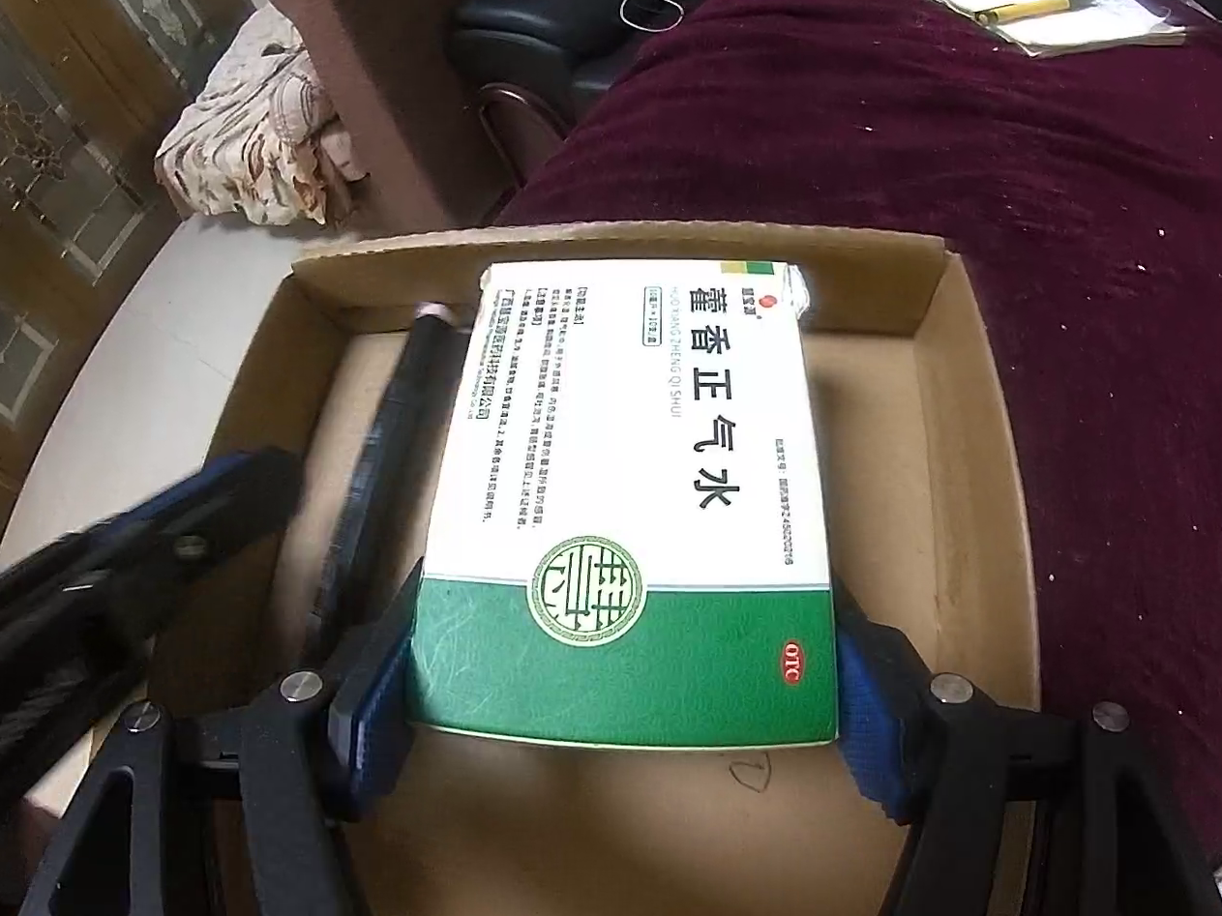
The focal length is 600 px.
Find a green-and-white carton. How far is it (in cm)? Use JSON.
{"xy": [628, 579], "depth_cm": 8.9}
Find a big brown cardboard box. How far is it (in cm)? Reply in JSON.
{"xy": [521, 871], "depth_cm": 10.8}
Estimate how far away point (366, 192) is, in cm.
129.0
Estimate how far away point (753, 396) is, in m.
0.104
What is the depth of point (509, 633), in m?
0.087
